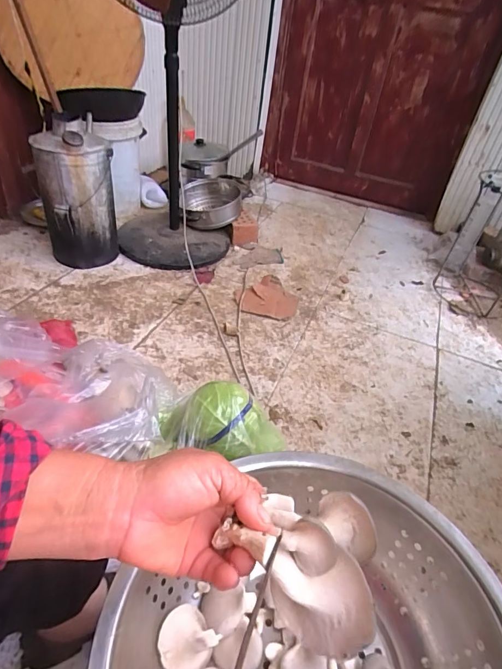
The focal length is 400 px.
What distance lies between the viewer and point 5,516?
9.19 inches

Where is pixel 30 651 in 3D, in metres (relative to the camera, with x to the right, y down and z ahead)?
(-0.294, 0.423, 0.526)

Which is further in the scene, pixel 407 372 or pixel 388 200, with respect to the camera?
pixel 388 200

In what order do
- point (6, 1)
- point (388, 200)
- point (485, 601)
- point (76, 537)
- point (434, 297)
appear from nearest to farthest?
point (76, 537) < point (485, 601) < point (6, 1) < point (434, 297) < point (388, 200)

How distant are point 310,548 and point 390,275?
4.413 ft

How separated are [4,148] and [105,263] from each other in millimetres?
496

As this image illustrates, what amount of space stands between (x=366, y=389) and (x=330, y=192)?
123.4cm

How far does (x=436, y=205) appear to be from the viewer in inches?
70.54

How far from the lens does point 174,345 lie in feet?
3.574

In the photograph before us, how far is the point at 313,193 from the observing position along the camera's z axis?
1957mm

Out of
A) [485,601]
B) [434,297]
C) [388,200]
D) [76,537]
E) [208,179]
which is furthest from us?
[388,200]

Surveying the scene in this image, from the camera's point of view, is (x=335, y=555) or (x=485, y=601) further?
(x=485, y=601)

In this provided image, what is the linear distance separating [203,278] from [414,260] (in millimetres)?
819

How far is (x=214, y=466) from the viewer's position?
27.2 cm

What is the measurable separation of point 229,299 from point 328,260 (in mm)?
469

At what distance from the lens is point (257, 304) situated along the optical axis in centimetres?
125.7

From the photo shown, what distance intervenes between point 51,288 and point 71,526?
3.612 ft

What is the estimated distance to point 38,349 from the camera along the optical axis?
2.441ft

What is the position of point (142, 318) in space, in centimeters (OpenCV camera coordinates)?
(-31.4, -4.7, 115.9)

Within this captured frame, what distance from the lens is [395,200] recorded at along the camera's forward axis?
189.2 centimetres

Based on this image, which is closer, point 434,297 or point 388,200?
point 434,297

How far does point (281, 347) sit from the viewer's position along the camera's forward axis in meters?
1.134

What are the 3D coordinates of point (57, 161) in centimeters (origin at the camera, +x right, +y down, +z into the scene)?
(-51.4, -46.0, 106.7)
